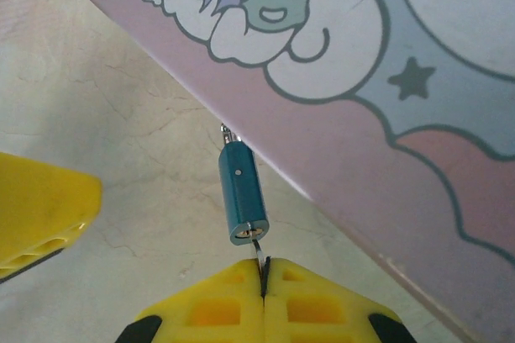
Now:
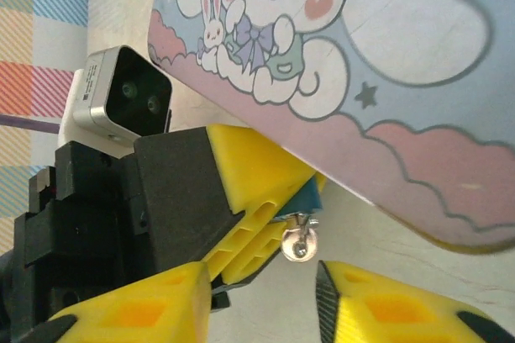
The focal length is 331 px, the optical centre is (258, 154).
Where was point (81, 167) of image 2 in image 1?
out of view
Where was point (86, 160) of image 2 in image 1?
out of view
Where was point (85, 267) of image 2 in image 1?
out of view
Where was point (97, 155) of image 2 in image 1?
out of view
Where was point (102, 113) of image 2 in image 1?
out of view
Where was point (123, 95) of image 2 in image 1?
moved
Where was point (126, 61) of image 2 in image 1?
moved
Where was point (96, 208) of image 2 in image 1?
out of view
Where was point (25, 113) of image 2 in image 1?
out of view
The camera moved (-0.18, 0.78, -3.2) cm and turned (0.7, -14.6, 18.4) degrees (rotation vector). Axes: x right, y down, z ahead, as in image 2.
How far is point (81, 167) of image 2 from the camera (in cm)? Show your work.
In image 1: out of view, so can't triangulate
Estimated depth ≈ 12.7 cm
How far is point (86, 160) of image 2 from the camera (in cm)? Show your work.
In image 1: out of view, so can't triangulate
Estimated depth ≈ 13.0 cm
